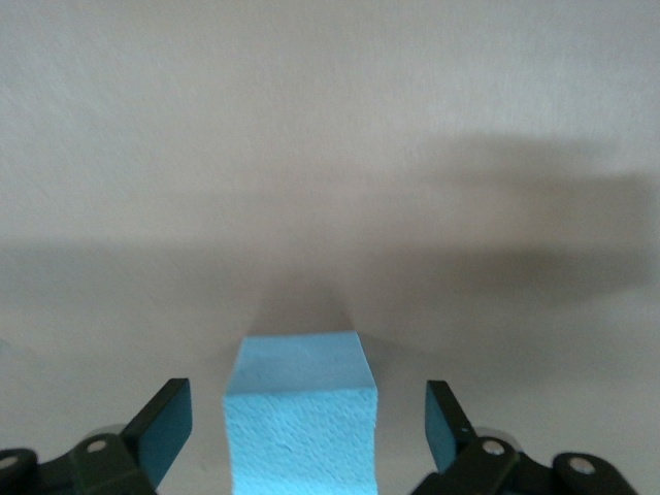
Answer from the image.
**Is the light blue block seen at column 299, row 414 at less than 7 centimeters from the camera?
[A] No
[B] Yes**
[A]

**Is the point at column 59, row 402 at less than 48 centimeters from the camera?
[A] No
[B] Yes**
[B]

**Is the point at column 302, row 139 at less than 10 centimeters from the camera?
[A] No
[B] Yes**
[A]

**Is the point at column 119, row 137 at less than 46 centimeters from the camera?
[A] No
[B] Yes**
[B]

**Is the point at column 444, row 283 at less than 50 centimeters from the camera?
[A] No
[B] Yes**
[B]

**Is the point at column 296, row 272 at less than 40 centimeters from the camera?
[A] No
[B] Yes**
[B]

